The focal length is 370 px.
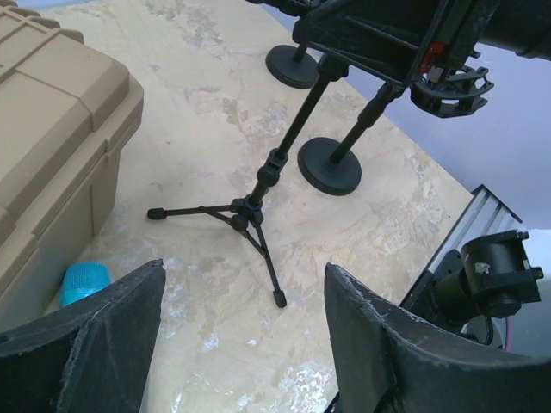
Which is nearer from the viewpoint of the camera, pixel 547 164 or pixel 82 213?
pixel 82 213

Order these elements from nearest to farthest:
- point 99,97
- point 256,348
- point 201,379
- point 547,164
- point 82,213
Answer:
point 99,97
point 82,213
point 201,379
point 256,348
point 547,164

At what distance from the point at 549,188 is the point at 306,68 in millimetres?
484

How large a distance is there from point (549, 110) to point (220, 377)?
0.636 metres

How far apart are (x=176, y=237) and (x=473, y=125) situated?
0.570 meters

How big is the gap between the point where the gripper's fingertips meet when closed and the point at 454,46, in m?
0.165

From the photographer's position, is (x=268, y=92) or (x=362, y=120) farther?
(x=268, y=92)

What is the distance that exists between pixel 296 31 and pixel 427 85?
10.49 inches

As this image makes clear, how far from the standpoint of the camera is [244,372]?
397 mm

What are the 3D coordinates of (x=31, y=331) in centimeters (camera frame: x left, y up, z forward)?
(5.2, -2.7, 7.6)

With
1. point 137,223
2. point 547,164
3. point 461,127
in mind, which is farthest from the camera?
point 461,127

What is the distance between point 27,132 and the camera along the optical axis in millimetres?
217

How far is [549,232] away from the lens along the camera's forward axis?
408mm

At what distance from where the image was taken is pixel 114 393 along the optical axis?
94 mm

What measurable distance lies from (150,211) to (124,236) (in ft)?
0.138

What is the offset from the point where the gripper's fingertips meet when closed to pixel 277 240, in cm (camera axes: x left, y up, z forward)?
(-1.5, -2.0, 35.5)

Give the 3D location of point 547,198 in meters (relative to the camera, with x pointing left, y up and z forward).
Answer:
(-0.482, 0.015, 0.663)

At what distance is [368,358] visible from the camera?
0.290 feet

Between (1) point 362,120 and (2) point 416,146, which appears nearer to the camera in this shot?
(1) point 362,120

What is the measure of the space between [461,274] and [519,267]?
0.075m

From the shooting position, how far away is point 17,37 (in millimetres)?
250

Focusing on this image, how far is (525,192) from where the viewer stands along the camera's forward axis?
0.684 m

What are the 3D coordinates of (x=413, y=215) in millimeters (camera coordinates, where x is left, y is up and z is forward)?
(-231, -15, 626)

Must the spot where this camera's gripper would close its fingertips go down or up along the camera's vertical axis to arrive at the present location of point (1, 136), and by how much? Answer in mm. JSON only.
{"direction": "up", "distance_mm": 67}

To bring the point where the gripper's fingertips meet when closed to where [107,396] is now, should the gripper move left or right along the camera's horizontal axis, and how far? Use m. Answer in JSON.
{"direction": "left", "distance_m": 0.029}

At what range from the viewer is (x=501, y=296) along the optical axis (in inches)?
16.50

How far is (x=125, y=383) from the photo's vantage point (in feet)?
0.332
